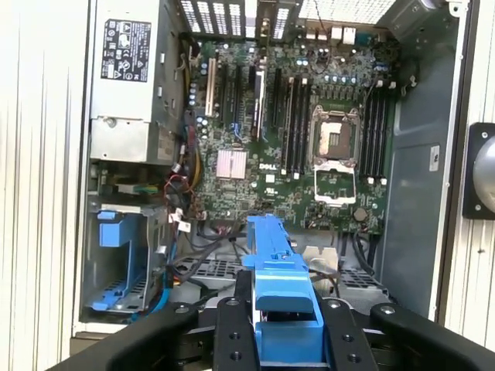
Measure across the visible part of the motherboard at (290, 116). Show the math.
Actual span ≈ 28.3 cm
Edge pixels: (284, 219), (295, 39)
Apparent span = √((295 − 284)² + (219 − 39)²) = 180 px
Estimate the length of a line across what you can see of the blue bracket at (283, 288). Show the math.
Actual span ≈ 2.1 cm
Edge pixels: (255, 294), (311, 284)
Apparent span = √((311 − 255)² + (294 − 284)²) = 57 px
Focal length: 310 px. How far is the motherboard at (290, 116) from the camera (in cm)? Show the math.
Depth = focal length × actual span ÷ apparent span = 310 × 28.3 ÷ 180 = 48.7 cm
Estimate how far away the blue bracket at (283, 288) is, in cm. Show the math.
Depth = focal length × actual span ÷ apparent span = 310 × 2.1 ÷ 57 = 11.4 cm
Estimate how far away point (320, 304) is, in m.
0.11
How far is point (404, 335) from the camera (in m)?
0.10
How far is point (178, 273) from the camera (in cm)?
30.1
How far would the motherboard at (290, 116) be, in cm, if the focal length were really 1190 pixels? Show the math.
Depth = focal length × actual span ÷ apparent span = 1190 × 28.3 ÷ 180 = 187.1 cm
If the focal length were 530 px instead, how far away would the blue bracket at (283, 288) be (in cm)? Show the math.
Depth = focal length × actual span ÷ apparent span = 530 × 2.1 ÷ 57 = 19.5 cm
